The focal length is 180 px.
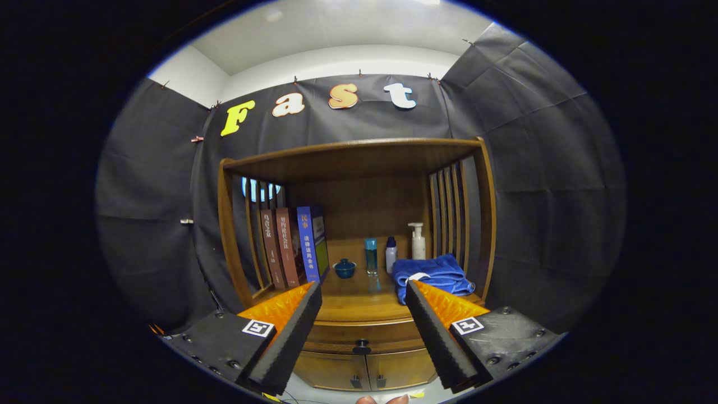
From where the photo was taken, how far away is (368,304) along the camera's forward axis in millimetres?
364

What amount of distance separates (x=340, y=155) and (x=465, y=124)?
104.4 cm

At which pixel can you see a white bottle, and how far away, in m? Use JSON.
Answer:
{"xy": [391, 255], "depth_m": 0.540}

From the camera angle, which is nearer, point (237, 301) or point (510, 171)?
point (510, 171)

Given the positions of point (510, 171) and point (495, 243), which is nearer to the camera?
point (495, 243)

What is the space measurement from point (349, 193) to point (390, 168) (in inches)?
7.65

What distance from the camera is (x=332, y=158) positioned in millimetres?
357

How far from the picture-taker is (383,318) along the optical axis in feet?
0.97

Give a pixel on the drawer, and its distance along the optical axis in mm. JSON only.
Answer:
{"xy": [336, 335], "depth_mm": 289}

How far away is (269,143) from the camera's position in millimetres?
965

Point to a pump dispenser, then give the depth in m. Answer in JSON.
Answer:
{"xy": [418, 240], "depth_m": 0.541}

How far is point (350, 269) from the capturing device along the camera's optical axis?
0.52 metres

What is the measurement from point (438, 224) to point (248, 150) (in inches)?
46.05

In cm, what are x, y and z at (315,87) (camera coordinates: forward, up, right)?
(100.6, 100.0, -34.0)

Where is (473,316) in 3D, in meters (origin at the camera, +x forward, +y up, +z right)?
(0.070, -0.068, 0.061)

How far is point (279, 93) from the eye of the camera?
0.99 m

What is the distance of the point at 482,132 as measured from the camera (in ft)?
2.61

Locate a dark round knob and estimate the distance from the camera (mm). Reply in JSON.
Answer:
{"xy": [361, 345], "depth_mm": 283}

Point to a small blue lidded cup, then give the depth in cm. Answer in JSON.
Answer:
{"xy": [344, 269], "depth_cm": 51.7}

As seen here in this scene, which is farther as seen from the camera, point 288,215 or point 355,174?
point 355,174

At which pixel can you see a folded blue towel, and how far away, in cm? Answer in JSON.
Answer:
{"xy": [435, 275], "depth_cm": 36.0}

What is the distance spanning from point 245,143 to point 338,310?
47.45 inches

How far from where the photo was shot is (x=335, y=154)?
0.33 meters
